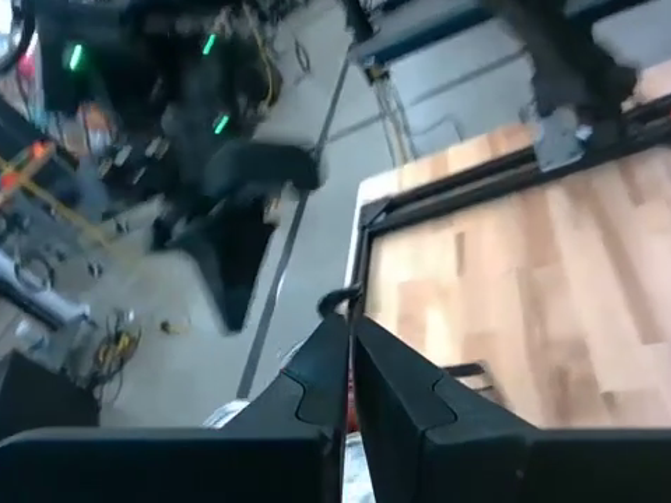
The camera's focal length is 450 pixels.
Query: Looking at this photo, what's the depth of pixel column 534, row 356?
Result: 49.9 centimeters
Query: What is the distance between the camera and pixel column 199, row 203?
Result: 28.4 centimeters
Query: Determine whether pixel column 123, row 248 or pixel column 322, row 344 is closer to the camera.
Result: pixel column 322, row 344
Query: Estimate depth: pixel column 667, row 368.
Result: 42.8 centimeters
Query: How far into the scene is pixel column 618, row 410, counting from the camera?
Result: 42.4 centimeters
